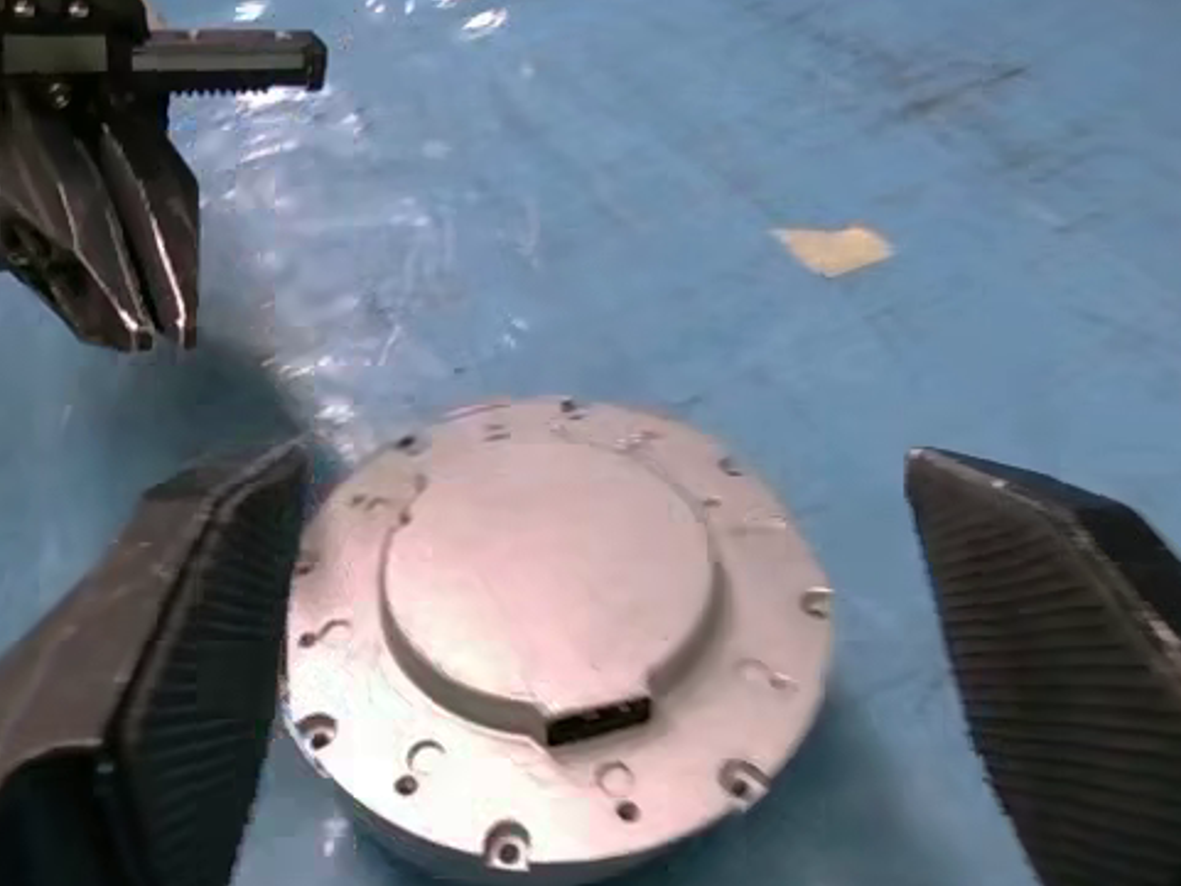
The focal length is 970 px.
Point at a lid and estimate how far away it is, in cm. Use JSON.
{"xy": [553, 573], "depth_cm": 16.0}
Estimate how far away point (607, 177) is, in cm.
32.7
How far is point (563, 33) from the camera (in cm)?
40.6
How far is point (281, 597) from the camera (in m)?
0.09
